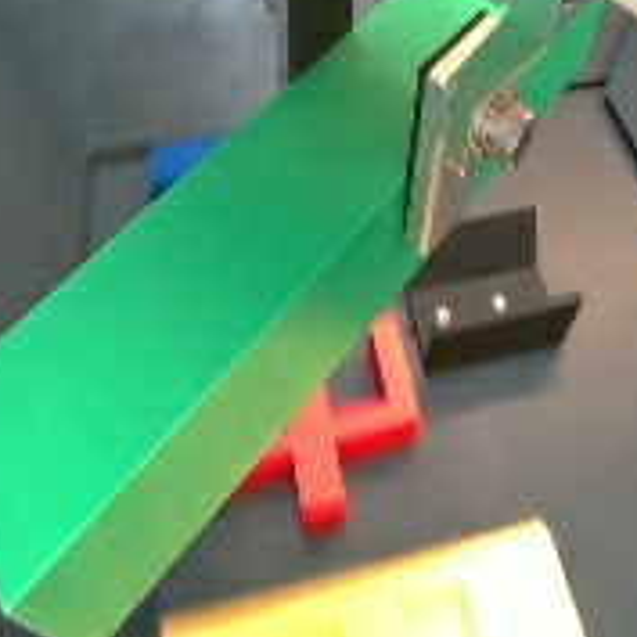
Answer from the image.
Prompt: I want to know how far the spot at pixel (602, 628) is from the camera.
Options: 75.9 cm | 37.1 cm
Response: 37.1 cm

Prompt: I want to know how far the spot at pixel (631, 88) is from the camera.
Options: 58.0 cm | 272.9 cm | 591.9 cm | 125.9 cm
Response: 58.0 cm

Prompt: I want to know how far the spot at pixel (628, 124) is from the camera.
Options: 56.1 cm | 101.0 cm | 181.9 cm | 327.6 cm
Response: 56.1 cm

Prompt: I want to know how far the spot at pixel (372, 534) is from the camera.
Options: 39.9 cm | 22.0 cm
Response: 39.9 cm

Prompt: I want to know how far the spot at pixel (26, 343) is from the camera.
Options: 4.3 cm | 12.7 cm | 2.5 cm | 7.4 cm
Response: 12.7 cm

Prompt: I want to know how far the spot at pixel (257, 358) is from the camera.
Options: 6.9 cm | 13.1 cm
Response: 13.1 cm

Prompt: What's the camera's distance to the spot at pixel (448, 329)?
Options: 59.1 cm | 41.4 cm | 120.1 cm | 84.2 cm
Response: 41.4 cm

